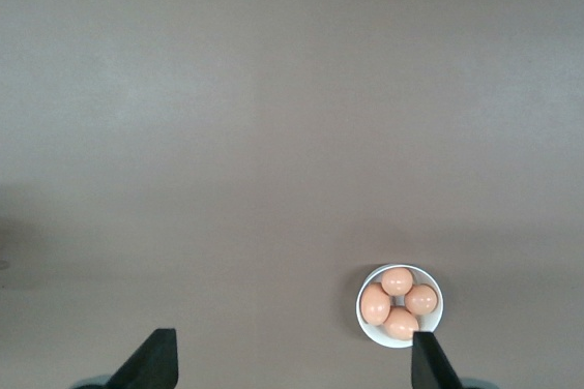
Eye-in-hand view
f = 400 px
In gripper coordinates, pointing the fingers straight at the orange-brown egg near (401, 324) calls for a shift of 0.11 m to the right and 0.15 m down.
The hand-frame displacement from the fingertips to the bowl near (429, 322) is 0.16 m to the right, 0.16 m down and 0.37 m forward.
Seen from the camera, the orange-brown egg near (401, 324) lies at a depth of 0.52 m.
